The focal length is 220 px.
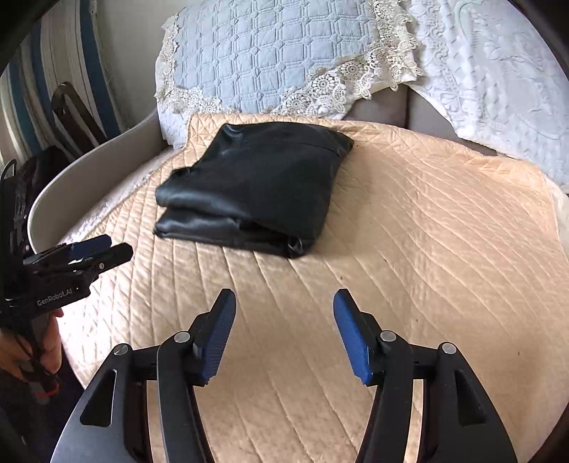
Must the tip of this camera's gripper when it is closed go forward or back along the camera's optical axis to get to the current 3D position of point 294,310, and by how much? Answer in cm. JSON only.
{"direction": "forward", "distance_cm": 4.8}

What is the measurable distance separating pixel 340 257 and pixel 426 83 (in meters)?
0.417

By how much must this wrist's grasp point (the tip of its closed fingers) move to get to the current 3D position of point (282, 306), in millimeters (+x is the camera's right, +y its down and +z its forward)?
(-1, 21, 52)

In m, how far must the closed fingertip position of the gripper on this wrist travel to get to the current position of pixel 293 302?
0.057

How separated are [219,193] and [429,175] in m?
0.339

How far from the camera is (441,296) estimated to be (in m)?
0.173

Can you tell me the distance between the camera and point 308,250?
210 mm

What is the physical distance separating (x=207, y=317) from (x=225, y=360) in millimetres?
84

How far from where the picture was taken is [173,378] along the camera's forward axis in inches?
2.06

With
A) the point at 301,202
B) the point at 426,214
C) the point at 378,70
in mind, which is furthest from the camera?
the point at 378,70

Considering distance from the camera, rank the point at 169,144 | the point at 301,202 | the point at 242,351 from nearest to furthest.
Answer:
the point at 242,351 < the point at 301,202 < the point at 169,144

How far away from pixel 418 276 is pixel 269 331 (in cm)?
16.1

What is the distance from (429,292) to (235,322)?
0.189 metres

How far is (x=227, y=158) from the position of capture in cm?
27.1

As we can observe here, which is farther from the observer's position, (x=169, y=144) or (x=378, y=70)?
(x=169, y=144)

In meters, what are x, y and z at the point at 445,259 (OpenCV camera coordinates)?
(0.189, 0.024, 0.201)

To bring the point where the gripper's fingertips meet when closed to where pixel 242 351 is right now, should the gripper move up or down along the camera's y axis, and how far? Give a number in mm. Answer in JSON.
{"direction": "down", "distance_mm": 52}

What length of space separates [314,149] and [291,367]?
0.809 feet

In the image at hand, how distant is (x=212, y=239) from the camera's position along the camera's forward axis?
0.772ft

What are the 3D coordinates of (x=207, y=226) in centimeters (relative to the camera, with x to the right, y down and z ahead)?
(-8.1, -1.3, 22.1)

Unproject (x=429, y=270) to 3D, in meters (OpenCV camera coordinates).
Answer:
(0.160, 0.034, 0.199)

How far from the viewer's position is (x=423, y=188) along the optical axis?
289mm

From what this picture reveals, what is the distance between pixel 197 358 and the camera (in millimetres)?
66

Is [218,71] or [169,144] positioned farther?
[169,144]

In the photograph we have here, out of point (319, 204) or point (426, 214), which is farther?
point (426, 214)

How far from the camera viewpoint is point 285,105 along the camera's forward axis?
41.1 centimetres

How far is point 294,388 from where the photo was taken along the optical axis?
0.426ft
